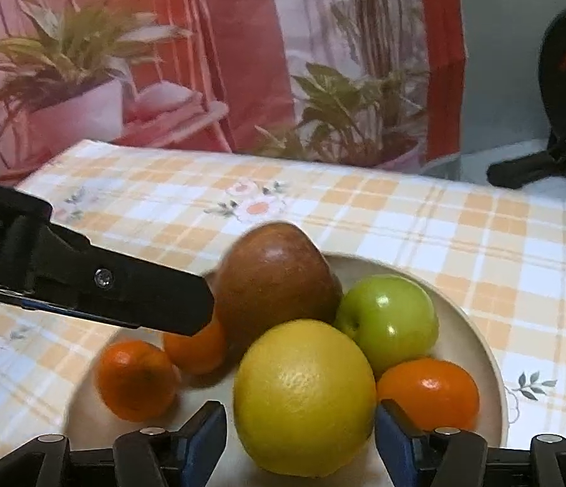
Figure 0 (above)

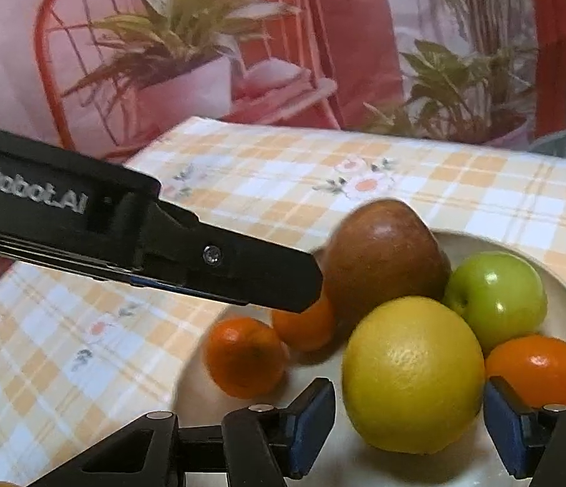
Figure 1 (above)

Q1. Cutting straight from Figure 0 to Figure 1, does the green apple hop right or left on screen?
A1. right

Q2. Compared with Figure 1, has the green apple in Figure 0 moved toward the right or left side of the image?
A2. left

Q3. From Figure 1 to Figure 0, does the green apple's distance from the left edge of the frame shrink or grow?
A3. shrink

